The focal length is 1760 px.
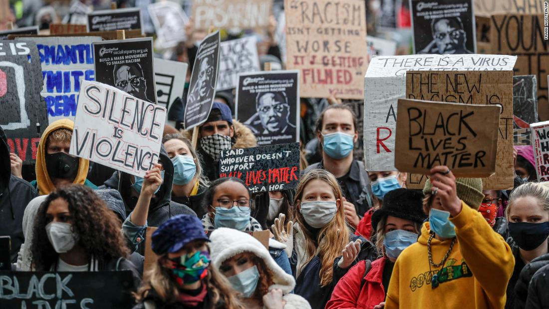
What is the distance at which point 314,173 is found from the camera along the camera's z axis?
13.2 meters

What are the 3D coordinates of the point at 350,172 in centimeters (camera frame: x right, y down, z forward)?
(68, 17, 1591)

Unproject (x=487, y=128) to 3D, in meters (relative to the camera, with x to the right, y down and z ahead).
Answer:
(1.13, -0.14, 9.34)

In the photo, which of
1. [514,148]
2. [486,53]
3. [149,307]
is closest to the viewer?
[149,307]

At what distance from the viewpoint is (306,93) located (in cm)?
2039

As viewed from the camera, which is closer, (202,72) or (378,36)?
(202,72)

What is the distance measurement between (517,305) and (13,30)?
11052 millimetres

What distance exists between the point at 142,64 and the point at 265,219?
2231mm

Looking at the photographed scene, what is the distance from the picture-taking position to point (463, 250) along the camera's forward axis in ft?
29.3

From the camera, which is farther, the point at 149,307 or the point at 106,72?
the point at 106,72

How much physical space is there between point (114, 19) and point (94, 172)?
336 inches

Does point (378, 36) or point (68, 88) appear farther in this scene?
point (378, 36)

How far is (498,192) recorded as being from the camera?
46.5 feet

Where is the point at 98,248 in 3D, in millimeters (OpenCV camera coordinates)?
(-946, 507, 9453)

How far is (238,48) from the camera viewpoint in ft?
75.4

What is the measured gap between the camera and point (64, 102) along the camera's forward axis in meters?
16.3

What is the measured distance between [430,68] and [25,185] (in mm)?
2991

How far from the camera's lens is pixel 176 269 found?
856 centimetres

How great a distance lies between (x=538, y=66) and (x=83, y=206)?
10171mm

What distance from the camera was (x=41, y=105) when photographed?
1462 centimetres

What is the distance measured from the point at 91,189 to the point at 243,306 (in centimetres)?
137

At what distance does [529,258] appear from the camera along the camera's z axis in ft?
36.8

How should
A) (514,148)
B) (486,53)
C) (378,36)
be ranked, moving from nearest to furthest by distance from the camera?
1. (514,148)
2. (486,53)
3. (378,36)
